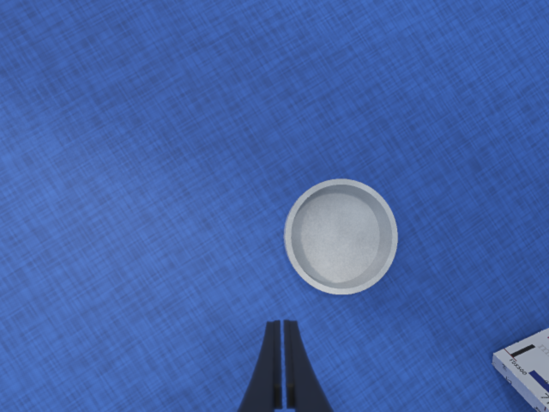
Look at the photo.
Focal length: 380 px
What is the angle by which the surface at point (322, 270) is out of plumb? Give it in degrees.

roughly 90 degrees

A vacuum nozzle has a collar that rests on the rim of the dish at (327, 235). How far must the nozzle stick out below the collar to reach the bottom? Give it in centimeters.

roughly 2.0 cm

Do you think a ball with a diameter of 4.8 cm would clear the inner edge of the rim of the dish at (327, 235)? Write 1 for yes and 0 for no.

1

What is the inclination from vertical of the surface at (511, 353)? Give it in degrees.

roughly 33 degrees

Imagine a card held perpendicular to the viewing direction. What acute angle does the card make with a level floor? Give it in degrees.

roughly 7 degrees

